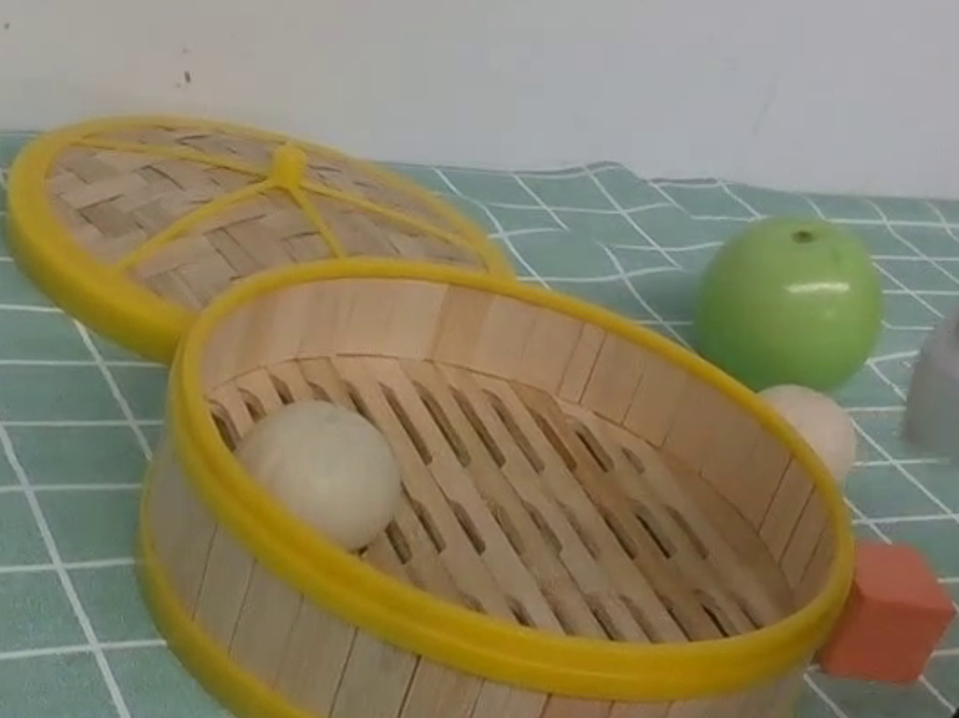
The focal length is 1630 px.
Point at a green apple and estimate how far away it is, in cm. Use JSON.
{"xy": [786, 304], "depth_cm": 69.5}
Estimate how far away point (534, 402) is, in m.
0.605
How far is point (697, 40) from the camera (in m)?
0.873
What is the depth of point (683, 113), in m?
0.900
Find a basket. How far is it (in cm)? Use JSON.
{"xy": [449, 628], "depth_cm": 42.0}
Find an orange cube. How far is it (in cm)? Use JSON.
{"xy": [883, 614], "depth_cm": 54.8}
